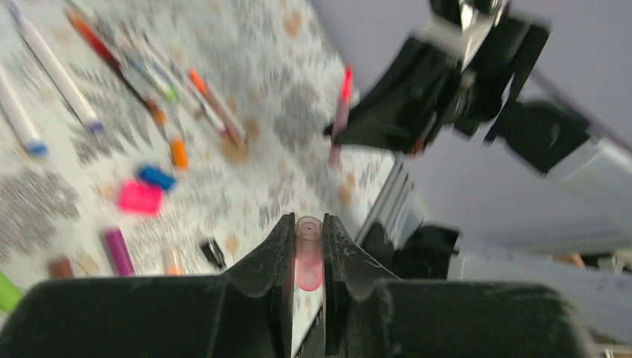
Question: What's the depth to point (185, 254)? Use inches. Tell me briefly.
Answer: From where the picture was taken, point (185, 254) is about 12.3 in away.

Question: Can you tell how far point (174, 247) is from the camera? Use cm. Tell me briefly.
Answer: From the lens, point (174, 247) is about 30.6 cm away.

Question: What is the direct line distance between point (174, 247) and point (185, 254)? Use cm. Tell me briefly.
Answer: A string stretched from point (174, 247) to point (185, 254) would measure 1.4 cm.

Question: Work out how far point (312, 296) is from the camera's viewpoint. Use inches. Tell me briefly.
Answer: In this image, the depth of point (312, 296) is roughly 16.8 in.

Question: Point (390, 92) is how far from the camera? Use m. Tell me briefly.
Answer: The camera sees point (390, 92) at a depth of 0.292 m.

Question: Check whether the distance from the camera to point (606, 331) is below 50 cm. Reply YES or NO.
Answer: YES.

